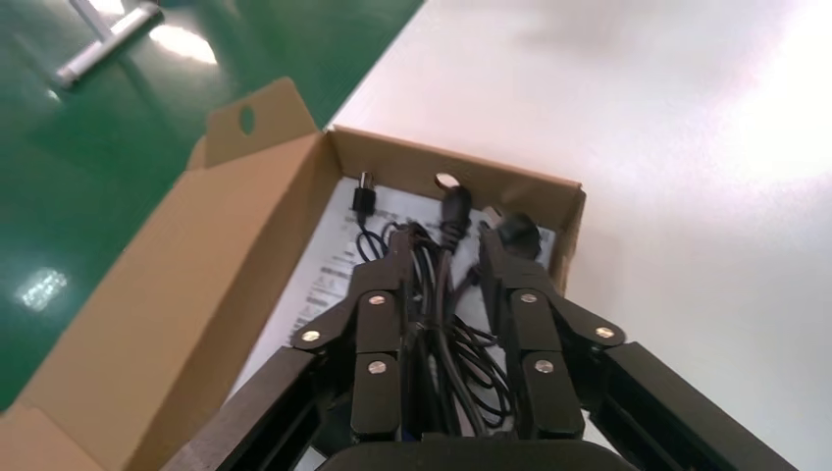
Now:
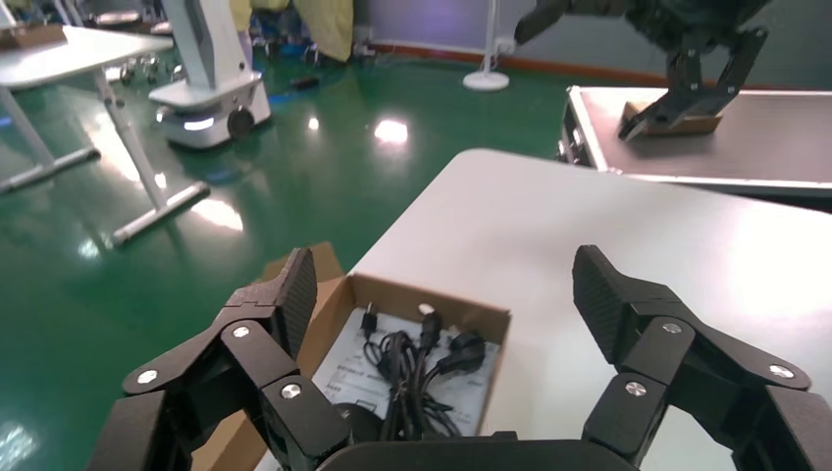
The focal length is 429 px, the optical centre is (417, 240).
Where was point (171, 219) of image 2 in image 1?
[123, 52]
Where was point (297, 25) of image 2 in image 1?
out of view
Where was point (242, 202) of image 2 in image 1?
[208, 27]
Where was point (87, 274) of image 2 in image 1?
[39, 124]
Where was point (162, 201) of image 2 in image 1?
[105, 30]
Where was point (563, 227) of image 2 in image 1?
[647, 43]
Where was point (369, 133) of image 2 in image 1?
out of view
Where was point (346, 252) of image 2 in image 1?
[336, 87]
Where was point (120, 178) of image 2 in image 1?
[46, 1]
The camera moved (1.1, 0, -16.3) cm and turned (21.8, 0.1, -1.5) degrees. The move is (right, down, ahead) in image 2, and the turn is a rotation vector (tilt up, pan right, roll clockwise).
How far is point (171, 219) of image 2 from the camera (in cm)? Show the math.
Same point in image 1: (123, 52)
Lens distortion: small
With the camera's turn undone = (123, 52) rotated by (-21.8, -0.1, 1.5) degrees = (150, 219)
Parallax in x = 150 - 171 = -21 px
Pixels from centre = 150 - 417 = -267 px
Depth = (focal length · move right - pixels from centre · move ahead) / parallax = (429 · 1.1 - (-267) · (-16.3)) / (-21) = (471.9 - 4352.1) / (-21) = -3880.2 / (-21) = 184.8 cm
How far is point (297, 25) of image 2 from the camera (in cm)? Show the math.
Same point in image 1: out of view, so can't triangulate
Estimated depth ≈ 383.8 cm
